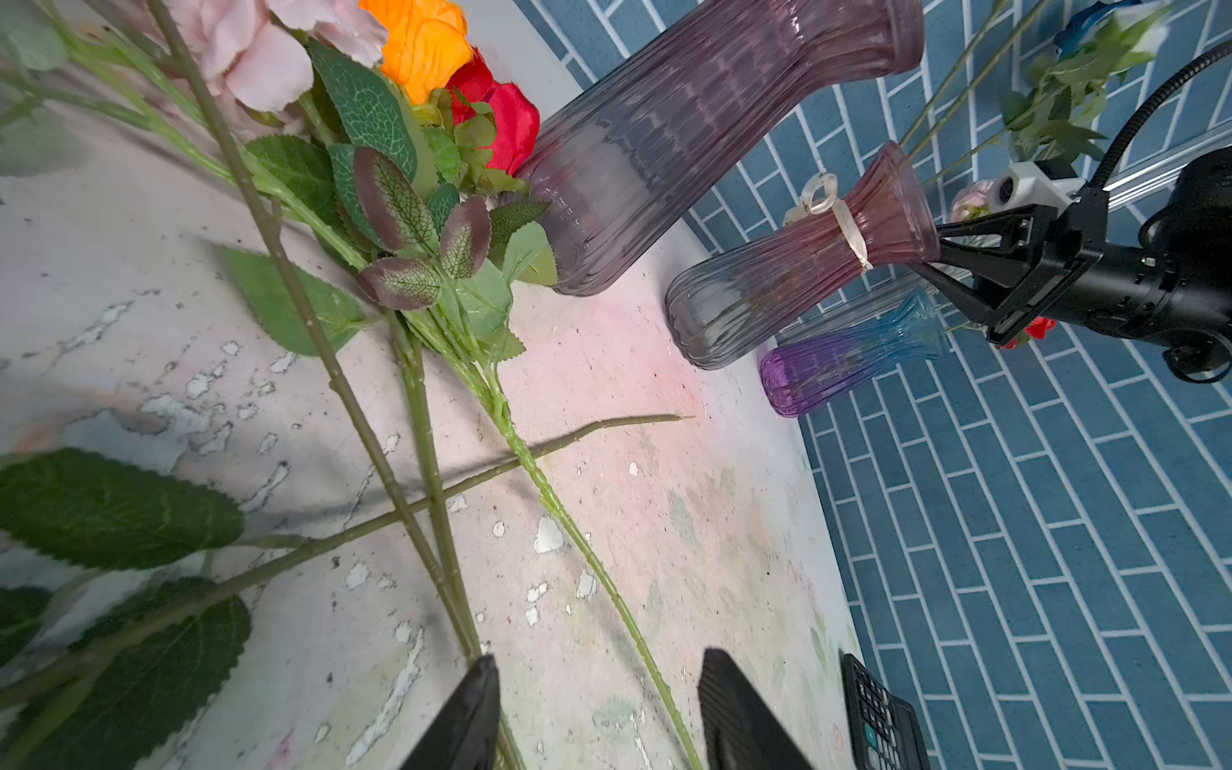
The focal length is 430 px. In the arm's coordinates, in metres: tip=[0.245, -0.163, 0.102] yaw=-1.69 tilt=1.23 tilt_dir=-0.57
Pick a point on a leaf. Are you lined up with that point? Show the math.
Leaf: at (96, 511)
Where the gripper would land, going straight down: (375, 685)
Offset right in the picture ~ -0.082 m
Offset up in the picture ~ 0.026 m
Picture right, in the arm's axes = (cos(yaw), sin(yaw)) = (cos(-1.69), sin(-1.69)) = (-0.119, -0.993)
Picture up, in the arm's axes = (-sin(yaw), cos(yaw)) = (0.993, -0.119)
Move = offset right * picture right + offset up * picture up = -0.082 * (-0.119, -0.993) + 0.026 * (0.993, -0.119) = (0.036, 0.078) m
Goal = tip + move = (0.245, -0.163) + (0.036, 0.078) = (0.281, -0.085) m
Distance to move = sqrt(0.036**2 + 0.078**2) = 0.086 m
Lined up (within 0.02 m)? 0.086 >= 0.02, so no
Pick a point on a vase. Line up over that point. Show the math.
Vase: at (639, 145)
Where the gripper would land, going straight down: (375, 685)
Offset right in the picture ~ 0.032 m
Offset up in the picture ~ 0.239 m
Picture right, in the arm's axes = (cos(yaw), sin(yaw)) = (cos(-1.69), sin(-1.69)) = (-0.119, -0.993)
Picture up, in the arm's axes = (-sin(yaw), cos(yaw)) = (0.993, -0.119)
Move = offset right * picture right + offset up * picture up = 0.032 * (-0.119, -0.993) + 0.239 * (0.993, -0.119) = (0.234, -0.060) m
Goal = tip + move = (0.245, -0.163) + (0.234, -0.060) = (0.479, -0.223) m
Distance to move = sqrt(0.234**2 + (-0.060)**2) = 0.242 m
Lined up before the move (within 0.02 m)? 0.242 >= 0.02, so no
